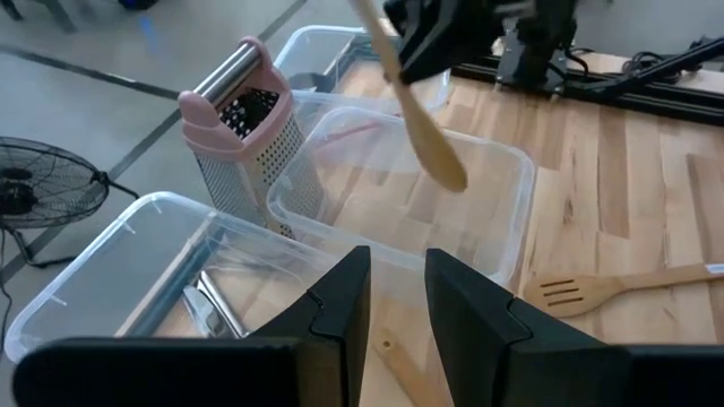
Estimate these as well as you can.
Seen from the camera, the spot at [148, 253] lies at a depth of 0.429 m.
The distance from the camera to the spot at [118, 314] comes out to 0.424 m.
From the viewpoint of this photo, the spot at [437, 271] is 0.091 m away.
The distance from the camera to the spot at [352, 375] is 0.072 m.
The photo places the spot at [148, 295] at a depth of 0.463 m.
The depth at the spot at [24, 222] is 1.392 m.
The camera is separated from the spot at [386, 180] by 0.593 m.
